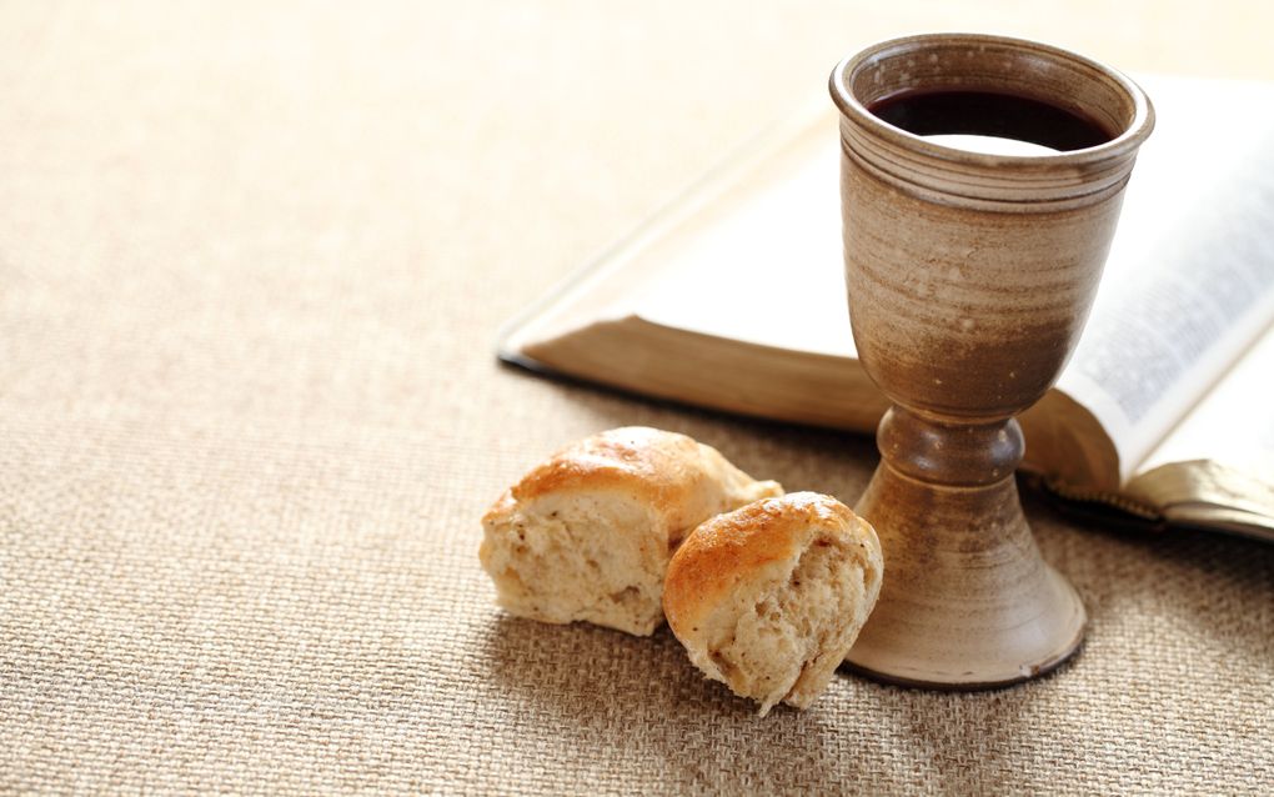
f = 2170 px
What depth would a depth sensor at the camera report for the goblet rim in cm? Round it. approximately 51 cm
Measure the straight-line distance from the ceramic chalice seen at column 973, row 325 to the goblet rim seen at column 981, row 159. Report lengths in cm. Round it. approximately 5 cm
Distance between pixel column 1238, row 281 and the goblet stem seen at column 958, row 562 please
Report lengths in cm. Round it. approximately 16 cm
What is the distance between the broken bread piece seen at column 607, row 526 and pixel column 1028, row 591, measured point to point in cm? Round it. approximately 12 cm
How far away from the viewer does the ceramic chalice sit in cm? Round it. approximately 54 cm
Based on this photo, what's the distance between pixel column 681, row 325 and pixel column 6, row 431 in cm? Round it. approximately 21 cm
I need to know: is the goblet stem nearer the camera than pixel column 681, row 325 is? (Y/N) Y
What's the range from the camera to the broken bread piece seen at column 607, row 526 in cm? Round it. approximately 58 cm
